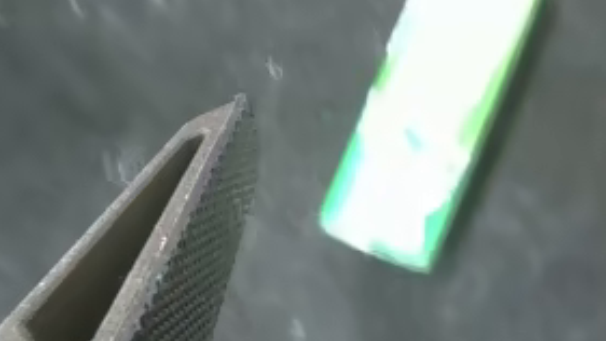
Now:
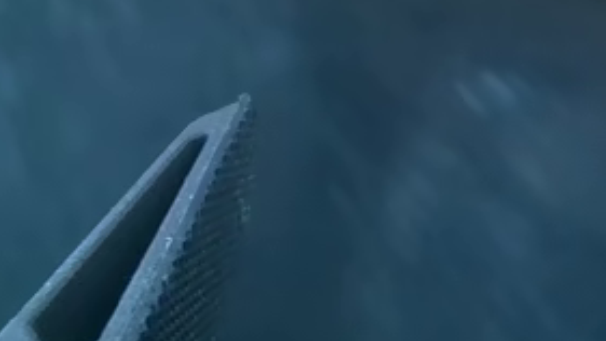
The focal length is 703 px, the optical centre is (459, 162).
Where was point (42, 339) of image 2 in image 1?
on the gripper
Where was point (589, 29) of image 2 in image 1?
out of view
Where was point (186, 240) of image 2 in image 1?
on the gripper
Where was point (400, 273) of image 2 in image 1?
out of view
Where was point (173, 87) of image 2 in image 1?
[587, 220]
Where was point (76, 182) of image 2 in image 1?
out of view
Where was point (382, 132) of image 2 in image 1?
out of view
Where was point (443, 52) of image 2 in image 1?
out of view
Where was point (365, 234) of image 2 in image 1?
out of view
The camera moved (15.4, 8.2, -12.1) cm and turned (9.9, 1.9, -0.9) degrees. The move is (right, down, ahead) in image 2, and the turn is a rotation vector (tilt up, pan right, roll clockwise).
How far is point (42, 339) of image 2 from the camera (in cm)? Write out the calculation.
Match in image 1: it moves with the camera, so can't triangulate
Depth by eye ≈ 8.0 cm
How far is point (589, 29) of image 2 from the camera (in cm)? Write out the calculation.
Match in image 1: out of view, so can't triangulate
Depth by eye ≈ 31.4 cm
